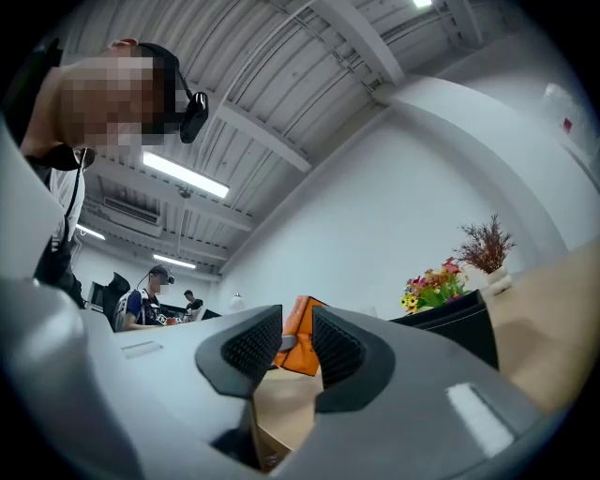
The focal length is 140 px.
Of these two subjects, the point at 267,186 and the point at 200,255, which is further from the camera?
the point at 200,255

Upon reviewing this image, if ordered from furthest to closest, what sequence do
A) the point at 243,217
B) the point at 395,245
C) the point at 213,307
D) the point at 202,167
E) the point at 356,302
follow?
the point at 213,307
the point at 243,217
the point at 202,167
the point at 356,302
the point at 395,245

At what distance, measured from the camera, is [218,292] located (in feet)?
13.118

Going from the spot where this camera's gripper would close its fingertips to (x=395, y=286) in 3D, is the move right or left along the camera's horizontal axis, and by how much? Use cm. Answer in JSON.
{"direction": "right", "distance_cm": 71.3}

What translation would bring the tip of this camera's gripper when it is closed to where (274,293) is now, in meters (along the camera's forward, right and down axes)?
(1.878, -0.379, 0.762)

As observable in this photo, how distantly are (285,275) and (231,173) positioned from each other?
1791 mm

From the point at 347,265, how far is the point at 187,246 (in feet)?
12.533

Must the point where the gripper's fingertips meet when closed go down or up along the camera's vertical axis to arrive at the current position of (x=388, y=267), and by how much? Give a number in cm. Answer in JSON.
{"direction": "down", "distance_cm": 17.4}

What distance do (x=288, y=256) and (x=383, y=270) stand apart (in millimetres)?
1250

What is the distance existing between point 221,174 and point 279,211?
3.735ft

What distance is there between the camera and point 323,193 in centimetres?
170.5

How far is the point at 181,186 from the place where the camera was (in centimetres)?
199.9

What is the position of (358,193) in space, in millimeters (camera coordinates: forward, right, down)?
(1331, 584, -453)

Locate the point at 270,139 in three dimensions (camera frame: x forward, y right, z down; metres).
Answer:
(1.449, -0.353, -1.170)

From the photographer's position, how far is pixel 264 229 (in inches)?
102.61

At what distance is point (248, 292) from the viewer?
252.5cm

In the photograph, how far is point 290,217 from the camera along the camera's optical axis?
211.3 centimetres

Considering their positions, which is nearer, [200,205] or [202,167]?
[202,167]

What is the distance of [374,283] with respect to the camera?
3.407 feet

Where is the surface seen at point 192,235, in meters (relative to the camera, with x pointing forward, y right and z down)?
(3.117, -2.761, -0.071)

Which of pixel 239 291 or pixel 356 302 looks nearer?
pixel 356 302

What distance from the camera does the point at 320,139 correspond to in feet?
5.775

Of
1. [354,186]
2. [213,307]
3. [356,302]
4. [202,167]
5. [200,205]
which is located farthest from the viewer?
[213,307]

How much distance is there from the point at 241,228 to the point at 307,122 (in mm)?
2168

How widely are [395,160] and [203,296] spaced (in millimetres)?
5522

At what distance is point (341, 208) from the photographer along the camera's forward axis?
1459mm

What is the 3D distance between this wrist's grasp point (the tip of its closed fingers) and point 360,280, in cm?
119.7
